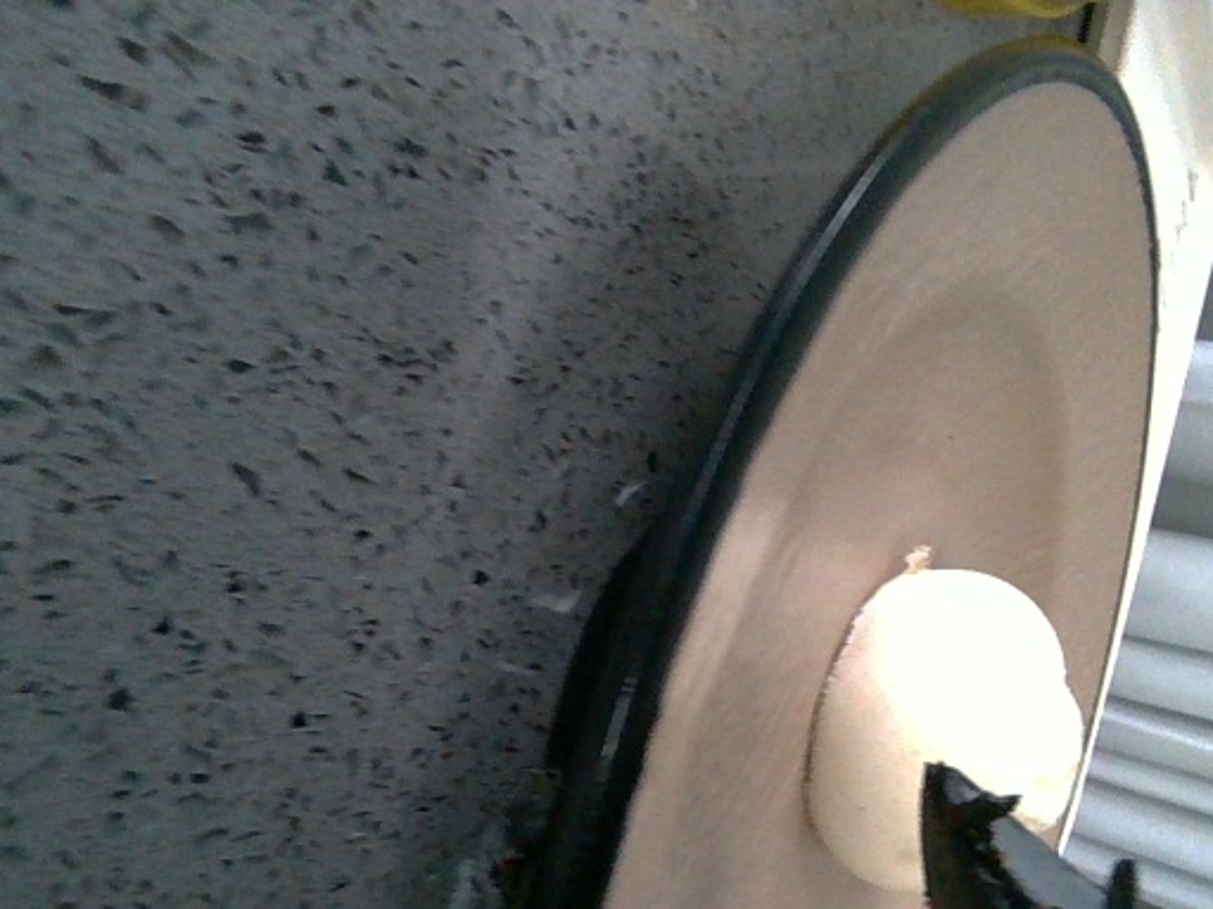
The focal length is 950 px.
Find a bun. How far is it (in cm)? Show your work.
Location: (943, 691)
Opposite edges: (881, 889), (1015, 590)
Span in pixels = √((1015 - 881)² + (889 - 590)²) = 328 px
Real span ≈ 5.6 cm
Distance from the camera = focal length · real span / span in pixels = 950 · 5.6 / 328 = 16.2 cm
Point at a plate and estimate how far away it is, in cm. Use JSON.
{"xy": [934, 359], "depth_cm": 15.4}
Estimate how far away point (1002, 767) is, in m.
0.149
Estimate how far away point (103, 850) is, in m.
0.090
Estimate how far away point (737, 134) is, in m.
0.153
